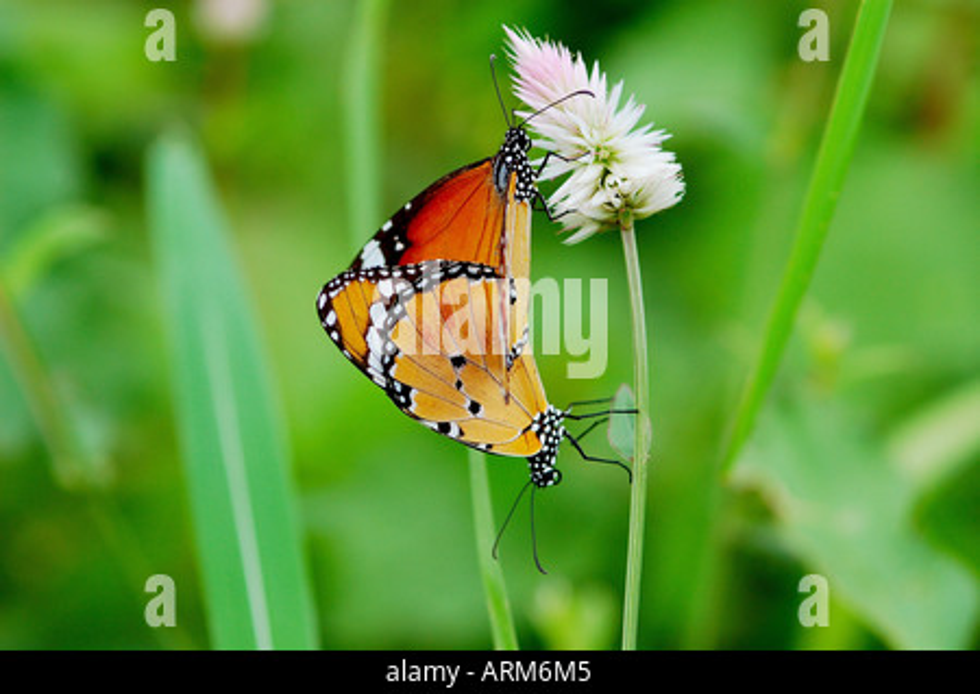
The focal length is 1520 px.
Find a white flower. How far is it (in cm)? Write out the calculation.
Pixel: (591, 140)
Endpoints: (506, 27), (643, 216)
Size in pixels = sqrt((643 - 506)**2 + (216 - 27)**2) = 233 px
Real size ~ 3.7 cm
Distance from the camera = focal length * real size / size in pixels = 1520 * 3.7 / 233 = 24.1 cm
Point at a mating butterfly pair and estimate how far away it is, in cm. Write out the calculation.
Pixel: (456, 312)
Endpoints: (438, 181), (478, 447)
Size in pixels = sqrt((478 - 438)**2 + (447 - 181)**2) = 269 px
Real size ~ 4.9 cm
Distance from the camera = focal length * real size / size in pixels = 1520 * 4.9 / 269 = 27.7 cm
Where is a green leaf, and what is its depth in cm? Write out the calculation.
Pixel: (225, 418)
Endpoints: (173, 135), (268, 645)
Size in pixels = sqrt((268 - 173)**2 + (645 - 135)**2) = 519 px
Real size ~ 11.4 cm
Distance from the camera = focal length * real size / size in pixels = 1520 * 11.4 / 519 = 33.4 cm
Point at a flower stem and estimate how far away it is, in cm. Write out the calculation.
Pixel: (639, 438)
Endpoints: (630, 220), (634, 647)
Size in pixels = sqrt((634 - 630)**2 + (647 - 220)**2) = 427 px
Real size ~ 6.9 cm
Distance from the camera = focal length * real size / size in pixels = 1520 * 6.9 / 427 = 24.6 cm
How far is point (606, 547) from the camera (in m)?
0.453
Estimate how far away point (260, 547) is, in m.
0.323
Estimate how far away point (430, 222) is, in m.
0.285
